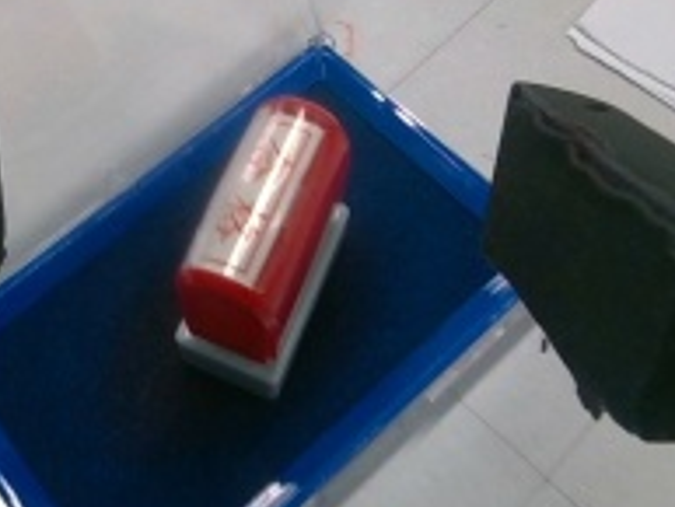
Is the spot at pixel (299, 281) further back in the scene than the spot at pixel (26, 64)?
no

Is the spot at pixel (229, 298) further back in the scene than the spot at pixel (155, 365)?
no

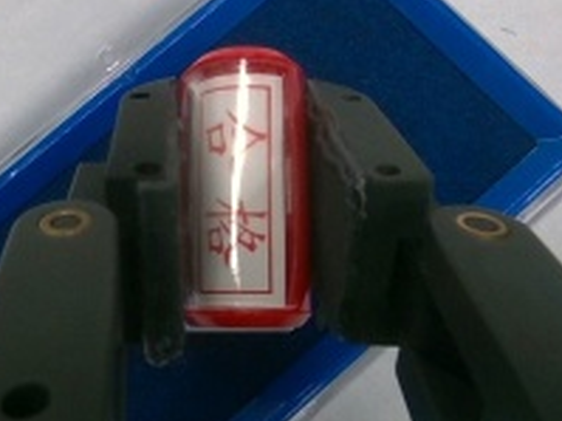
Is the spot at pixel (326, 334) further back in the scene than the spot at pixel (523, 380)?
yes

